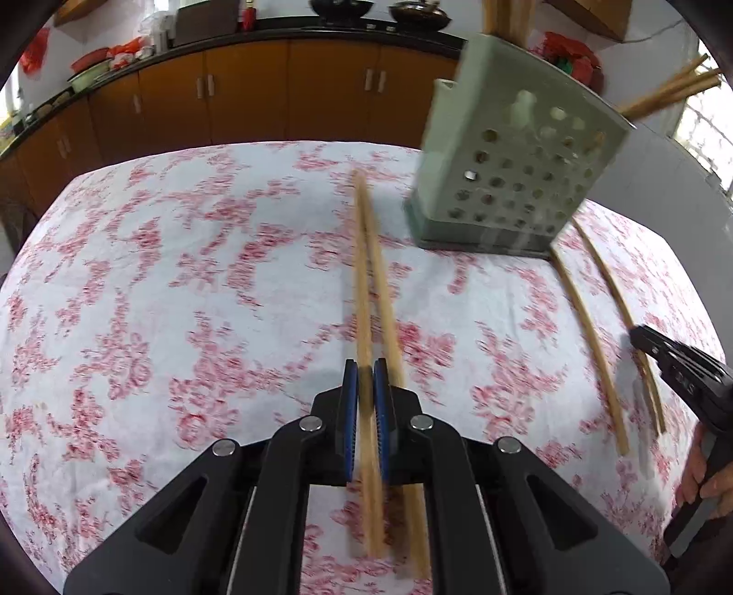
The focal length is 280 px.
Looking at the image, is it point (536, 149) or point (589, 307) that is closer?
point (536, 149)

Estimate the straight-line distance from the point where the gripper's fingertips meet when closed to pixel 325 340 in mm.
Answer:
24

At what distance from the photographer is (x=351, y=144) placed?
26.0cm

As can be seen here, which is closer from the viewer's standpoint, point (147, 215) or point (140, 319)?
point (140, 319)

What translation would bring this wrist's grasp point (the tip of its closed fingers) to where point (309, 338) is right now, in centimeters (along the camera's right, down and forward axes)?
(-2.7, -1.5, 0.4)

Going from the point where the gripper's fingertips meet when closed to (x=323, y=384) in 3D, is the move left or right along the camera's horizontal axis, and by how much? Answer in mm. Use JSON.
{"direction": "left", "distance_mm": 19}

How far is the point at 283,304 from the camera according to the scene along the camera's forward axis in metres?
0.144

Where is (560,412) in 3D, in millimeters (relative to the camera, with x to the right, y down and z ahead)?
(112, 66, 124)

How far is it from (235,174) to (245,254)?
99 mm

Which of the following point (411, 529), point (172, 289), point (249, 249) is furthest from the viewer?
point (249, 249)

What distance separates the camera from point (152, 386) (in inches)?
4.09

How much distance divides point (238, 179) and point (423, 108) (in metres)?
1.201

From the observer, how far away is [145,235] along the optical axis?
15.9cm

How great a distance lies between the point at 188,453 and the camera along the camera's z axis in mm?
91

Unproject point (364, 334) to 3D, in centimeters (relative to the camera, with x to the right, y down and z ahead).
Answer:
(-0.1, 1.8, 13.9)

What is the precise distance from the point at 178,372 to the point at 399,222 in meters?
0.170

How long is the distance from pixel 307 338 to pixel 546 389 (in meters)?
0.136

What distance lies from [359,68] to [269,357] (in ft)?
4.059

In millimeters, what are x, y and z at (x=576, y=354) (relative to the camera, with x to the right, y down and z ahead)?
(142, 38, 150)

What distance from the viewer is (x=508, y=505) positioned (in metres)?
0.044

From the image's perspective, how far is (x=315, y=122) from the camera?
1.083 meters

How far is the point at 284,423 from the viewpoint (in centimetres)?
10.9

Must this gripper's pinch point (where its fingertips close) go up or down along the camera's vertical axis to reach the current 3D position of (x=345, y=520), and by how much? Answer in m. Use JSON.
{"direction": "down", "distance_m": 0.055}

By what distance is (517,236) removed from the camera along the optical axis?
18.4 centimetres

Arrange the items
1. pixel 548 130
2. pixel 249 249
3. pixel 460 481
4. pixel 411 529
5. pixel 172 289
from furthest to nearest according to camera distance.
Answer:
pixel 249 249
pixel 172 289
pixel 548 130
pixel 411 529
pixel 460 481

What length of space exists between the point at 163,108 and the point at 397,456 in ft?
5.004

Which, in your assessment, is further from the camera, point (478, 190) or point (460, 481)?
point (478, 190)
